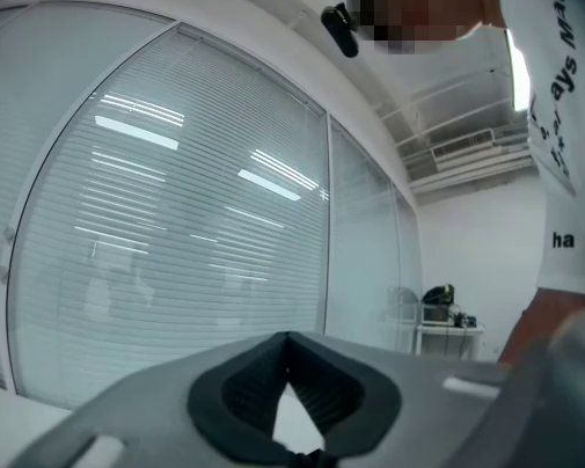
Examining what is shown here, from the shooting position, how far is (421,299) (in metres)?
2.305

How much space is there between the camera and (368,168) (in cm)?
156.9

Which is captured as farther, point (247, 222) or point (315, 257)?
point (315, 257)

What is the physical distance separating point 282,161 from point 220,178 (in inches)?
13.37

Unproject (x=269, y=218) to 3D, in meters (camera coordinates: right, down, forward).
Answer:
(-0.094, -0.065, 0.708)

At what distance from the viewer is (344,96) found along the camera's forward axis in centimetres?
161.0

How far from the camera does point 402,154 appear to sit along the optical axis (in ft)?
9.062

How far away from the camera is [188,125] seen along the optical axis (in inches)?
21.06

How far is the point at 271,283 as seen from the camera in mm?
660

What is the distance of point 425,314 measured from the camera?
7.017 ft

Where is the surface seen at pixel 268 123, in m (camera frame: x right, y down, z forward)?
(-0.113, -0.563, 0.808)

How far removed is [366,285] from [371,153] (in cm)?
130.5

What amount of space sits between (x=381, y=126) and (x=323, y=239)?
2.498 m

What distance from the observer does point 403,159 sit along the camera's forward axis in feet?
9.043

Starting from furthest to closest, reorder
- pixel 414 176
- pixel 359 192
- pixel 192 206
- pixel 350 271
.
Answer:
pixel 414 176 > pixel 359 192 > pixel 350 271 > pixel 192 206

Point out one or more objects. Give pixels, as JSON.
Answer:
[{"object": "glass wall", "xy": [170, 254]}]

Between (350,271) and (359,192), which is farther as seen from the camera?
(359,192)

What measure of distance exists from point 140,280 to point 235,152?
574 millimetres
